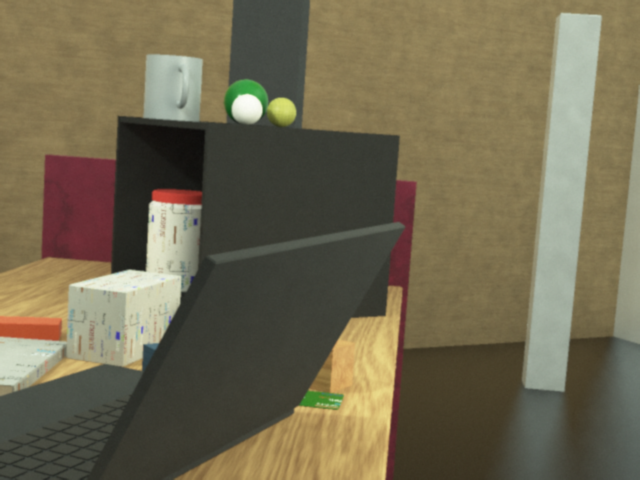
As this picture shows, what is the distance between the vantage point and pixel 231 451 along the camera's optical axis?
77.5 cm

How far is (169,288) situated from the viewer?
1096 millimetres

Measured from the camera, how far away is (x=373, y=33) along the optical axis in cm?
404.1

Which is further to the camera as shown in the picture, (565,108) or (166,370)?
(565,108)

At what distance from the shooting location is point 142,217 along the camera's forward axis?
1501mm

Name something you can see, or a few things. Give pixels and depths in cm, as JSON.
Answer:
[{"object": "laptop", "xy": [201, 366], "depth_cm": 62.0}, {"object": "ball", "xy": [247, 109], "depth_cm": 136.9}]

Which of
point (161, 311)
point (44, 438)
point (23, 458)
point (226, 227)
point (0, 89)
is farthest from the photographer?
point (0, 89)

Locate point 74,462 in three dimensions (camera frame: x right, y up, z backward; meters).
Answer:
(-0.174, -0.157, -0.690)

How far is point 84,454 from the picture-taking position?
708 mm

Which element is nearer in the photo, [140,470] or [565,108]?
[140,470]

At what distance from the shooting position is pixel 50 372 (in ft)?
3.18

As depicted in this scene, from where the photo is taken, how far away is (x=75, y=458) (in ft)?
2.29

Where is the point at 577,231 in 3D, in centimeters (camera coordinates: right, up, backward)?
(97.3, 3.2, -368.9)

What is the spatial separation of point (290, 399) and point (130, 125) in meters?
0.74

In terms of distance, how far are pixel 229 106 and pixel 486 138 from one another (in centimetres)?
309.5

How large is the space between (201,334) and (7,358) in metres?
0.45

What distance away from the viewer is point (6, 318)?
110.9cm

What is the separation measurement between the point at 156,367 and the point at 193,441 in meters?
0.15
